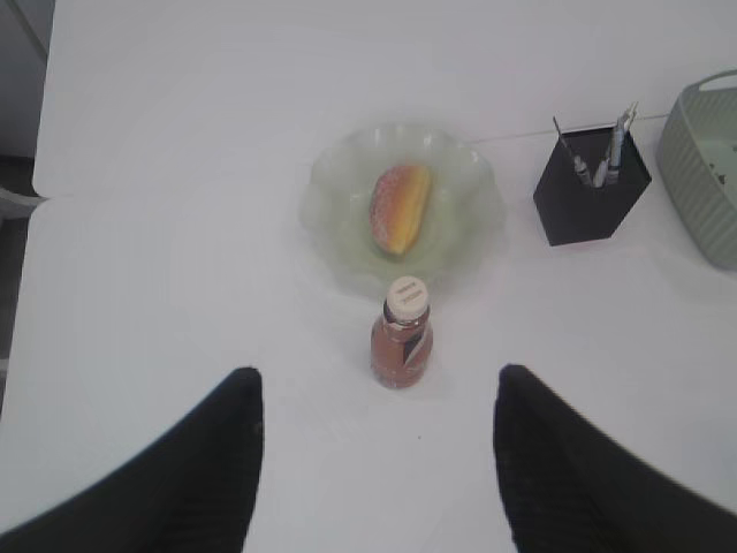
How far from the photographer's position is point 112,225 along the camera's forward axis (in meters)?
0.661

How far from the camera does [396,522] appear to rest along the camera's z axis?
1.662 ft

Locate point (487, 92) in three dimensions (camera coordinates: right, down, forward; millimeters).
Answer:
(157, -220, 759)

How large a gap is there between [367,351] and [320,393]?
2.50 inches

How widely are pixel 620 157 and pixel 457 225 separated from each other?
179mm

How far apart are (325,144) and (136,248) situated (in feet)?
0.843

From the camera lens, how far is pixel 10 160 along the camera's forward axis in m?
1.551

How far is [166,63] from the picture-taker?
787 millimetres

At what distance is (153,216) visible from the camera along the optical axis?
66.6 centimetres

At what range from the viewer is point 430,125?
733 mm

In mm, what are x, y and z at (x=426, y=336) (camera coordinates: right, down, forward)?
(49, 68, 485)

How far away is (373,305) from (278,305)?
103 mm

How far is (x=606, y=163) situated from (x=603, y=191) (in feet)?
0.099

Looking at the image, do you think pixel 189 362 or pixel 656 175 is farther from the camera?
pixel 656 175

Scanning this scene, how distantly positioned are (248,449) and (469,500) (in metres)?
0.462

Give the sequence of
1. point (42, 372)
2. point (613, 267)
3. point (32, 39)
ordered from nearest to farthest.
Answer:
point (42, 372), point (613, 267), point (32, 39)

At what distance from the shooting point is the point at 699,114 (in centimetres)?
68.0

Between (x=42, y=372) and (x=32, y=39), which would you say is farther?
(x=32, y=39)

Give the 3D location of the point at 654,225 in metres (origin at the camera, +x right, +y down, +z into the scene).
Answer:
(0.327, -0.037, 0.656)

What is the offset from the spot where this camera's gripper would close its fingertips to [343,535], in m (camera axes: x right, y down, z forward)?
(-0.025, 0.212, 0.382)

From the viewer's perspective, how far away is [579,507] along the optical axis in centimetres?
7.7

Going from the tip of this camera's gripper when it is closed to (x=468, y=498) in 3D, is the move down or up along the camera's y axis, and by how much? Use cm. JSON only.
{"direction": "down", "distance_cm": 18.6}

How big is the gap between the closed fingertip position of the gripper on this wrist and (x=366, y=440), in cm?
44.4

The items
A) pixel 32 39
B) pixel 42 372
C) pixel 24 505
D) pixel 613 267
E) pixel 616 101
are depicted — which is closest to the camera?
pixel 24 505

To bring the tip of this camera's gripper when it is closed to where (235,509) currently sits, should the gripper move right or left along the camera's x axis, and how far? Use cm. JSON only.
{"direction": "left", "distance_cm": 2.6}

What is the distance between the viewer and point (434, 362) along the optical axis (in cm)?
57.8

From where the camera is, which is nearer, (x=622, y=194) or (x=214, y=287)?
(x=622, y=194)
